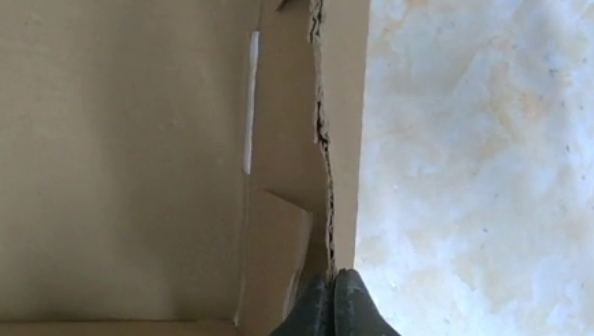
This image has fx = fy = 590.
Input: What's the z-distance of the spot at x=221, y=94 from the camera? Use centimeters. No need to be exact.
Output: I'd say 25cm.
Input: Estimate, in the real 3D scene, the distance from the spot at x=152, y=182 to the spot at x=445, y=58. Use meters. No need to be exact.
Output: ~0.15m
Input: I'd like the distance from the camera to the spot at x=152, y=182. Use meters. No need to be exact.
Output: Depth: 0.23m.
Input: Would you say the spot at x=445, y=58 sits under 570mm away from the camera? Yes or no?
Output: Yes
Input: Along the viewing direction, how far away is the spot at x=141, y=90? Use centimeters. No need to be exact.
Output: It's about 23cm away.
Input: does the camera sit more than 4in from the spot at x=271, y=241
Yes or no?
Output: Yes
